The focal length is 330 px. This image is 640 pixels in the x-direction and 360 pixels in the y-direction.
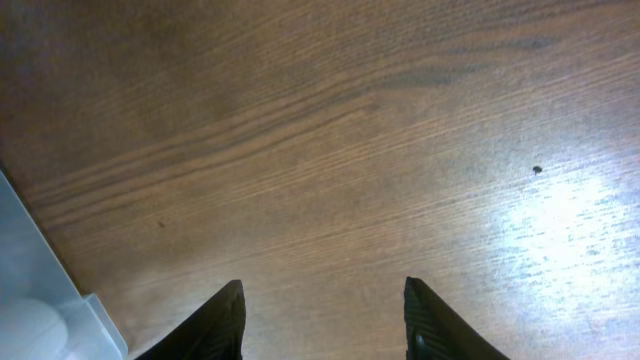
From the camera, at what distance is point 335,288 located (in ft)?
0.785

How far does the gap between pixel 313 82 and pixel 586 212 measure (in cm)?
18.5

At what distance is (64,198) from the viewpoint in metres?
0.250

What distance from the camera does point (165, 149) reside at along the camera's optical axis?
0.225 metres

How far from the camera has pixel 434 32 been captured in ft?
0.590

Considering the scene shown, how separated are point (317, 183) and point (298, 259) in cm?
6.1

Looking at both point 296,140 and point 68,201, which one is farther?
point 68,201

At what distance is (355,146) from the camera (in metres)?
0.205

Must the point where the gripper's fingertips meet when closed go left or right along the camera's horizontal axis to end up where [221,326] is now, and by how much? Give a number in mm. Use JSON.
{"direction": "left", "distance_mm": 22}

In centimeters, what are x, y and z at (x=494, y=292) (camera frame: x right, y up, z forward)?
(12.2, -7.8, 22.2)

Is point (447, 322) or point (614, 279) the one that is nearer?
point (447, 322)

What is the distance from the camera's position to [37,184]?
250 millimetres

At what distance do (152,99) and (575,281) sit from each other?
0.305m

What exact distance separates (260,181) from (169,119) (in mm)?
74

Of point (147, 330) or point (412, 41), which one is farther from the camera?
point (147, 330)

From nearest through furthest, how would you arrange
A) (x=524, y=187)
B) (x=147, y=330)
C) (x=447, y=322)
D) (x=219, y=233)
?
(x=447, y=322), (x=524, y=187), (x=219, y=233), (x=147, y=330)

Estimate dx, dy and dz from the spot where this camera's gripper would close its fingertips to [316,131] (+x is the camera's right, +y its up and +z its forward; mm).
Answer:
(0, 65, 111)

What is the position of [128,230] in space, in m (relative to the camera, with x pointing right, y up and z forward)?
(-0.146, -0.040, 0.250)

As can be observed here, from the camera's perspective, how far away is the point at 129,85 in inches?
8.45

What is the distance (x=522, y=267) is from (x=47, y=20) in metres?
0.351

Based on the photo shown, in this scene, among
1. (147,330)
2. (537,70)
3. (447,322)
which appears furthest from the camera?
(147,330)

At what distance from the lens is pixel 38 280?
23.7cm

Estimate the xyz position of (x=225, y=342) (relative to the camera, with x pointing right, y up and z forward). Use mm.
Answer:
(-22, -40, 79)

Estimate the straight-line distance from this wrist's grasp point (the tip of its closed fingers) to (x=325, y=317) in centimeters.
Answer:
16.9

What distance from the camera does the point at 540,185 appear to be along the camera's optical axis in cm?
19.6

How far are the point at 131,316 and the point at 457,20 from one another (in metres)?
0.330

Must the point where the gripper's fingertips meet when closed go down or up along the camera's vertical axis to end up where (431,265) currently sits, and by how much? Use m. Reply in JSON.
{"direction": "down", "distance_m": 0.025}
